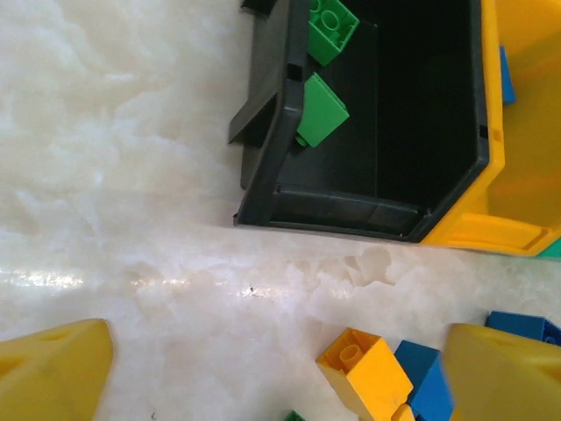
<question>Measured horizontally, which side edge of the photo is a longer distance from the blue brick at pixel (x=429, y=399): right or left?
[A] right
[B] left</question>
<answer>[B] left</answer>
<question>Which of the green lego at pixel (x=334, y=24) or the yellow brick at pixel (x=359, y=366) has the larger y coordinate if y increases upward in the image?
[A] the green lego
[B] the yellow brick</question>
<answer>[A] the green lego</answer>
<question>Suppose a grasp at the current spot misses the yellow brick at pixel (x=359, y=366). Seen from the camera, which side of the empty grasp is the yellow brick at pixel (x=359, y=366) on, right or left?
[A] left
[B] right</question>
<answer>[B] right</answer>
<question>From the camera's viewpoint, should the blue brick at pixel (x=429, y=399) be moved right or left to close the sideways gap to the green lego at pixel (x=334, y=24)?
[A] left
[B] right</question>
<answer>[A] left</answer>
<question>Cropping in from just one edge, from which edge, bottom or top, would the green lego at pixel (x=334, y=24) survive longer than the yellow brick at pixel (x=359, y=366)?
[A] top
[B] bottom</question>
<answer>[B] bottom</answer>
